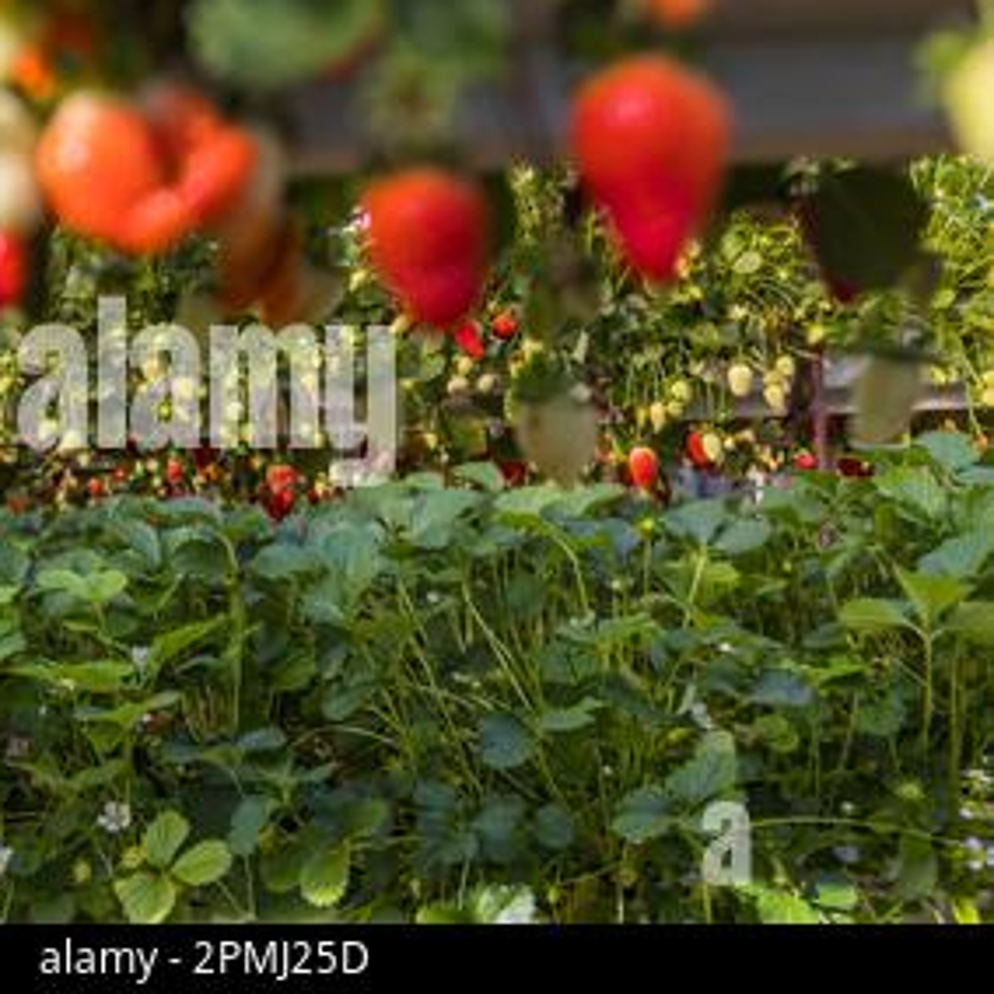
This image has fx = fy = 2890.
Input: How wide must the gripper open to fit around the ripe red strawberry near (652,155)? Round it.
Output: 1 inch.
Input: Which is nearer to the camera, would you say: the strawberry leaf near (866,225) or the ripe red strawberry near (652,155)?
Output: The ripe red strawberry.
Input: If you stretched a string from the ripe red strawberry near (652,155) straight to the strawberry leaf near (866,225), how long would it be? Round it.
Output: 7 inches.
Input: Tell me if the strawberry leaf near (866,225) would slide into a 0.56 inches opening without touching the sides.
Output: No.
